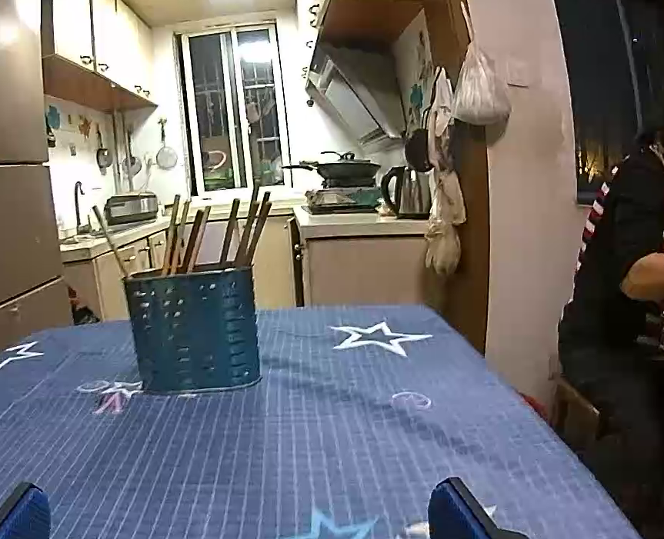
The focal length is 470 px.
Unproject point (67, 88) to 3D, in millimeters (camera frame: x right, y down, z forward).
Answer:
(-1395, -1079, 2214)

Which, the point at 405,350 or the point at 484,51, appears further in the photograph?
the point at 484,51

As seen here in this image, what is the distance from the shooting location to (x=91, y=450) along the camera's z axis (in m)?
0.386

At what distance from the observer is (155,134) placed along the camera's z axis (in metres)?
3.343

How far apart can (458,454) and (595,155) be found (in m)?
1.534

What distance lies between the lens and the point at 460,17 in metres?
1.338

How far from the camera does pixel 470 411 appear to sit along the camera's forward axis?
450mm

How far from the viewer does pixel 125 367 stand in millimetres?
598

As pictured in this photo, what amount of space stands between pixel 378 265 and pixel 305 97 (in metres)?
2.191

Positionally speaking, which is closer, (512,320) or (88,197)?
(512,320)

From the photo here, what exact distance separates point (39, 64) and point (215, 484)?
1.349 metres

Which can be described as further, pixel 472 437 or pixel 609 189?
pixel 609 189

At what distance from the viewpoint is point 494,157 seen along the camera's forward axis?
4.645 ft

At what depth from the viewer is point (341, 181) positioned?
2312 millimetres

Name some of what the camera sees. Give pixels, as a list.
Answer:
- person [655, 253]

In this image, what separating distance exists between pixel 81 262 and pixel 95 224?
4.236 feet

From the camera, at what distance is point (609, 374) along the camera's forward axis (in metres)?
0.964

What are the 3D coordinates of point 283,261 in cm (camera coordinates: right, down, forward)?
(-31.7, -5.1, 312.6)
